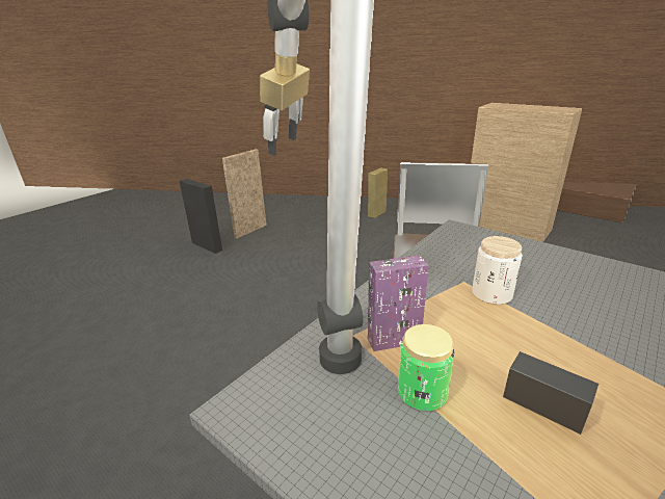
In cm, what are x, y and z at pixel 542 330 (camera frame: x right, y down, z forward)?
(42.3, 16.2, 80.2)

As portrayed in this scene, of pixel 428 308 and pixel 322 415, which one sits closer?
pixel 322 415

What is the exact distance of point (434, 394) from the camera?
612mm

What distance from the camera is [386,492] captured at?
0.52 m

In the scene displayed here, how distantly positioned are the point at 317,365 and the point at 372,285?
180 millimetres

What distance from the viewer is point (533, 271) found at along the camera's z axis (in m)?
1.00

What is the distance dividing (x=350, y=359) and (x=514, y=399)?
0.892 feet

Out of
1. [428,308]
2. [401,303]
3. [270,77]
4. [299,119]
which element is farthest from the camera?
[299,119]

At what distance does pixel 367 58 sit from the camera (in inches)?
17.56

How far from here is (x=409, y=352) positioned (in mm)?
599

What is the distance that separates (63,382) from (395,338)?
1.84m

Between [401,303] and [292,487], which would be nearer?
[292,487]

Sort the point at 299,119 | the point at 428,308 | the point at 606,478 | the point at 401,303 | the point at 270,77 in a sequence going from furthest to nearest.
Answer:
the point at 299,119, the point at 428,308, the point at 270,77, the point at 401,303, the point at 606,478

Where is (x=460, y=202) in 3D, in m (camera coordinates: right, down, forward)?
(0.649, -0.239, 2.015)

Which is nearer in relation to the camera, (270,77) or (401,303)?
(401,303)

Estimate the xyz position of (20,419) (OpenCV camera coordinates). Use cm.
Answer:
(-132.8, 72.3, 169.5)

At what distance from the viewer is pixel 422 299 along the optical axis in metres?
0.73

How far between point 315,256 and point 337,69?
2494 mm

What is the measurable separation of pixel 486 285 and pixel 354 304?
35.4cm

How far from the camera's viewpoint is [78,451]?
1.55m

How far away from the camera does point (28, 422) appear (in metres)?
1.68

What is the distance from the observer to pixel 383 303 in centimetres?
71.0

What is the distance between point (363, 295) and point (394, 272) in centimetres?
25.3
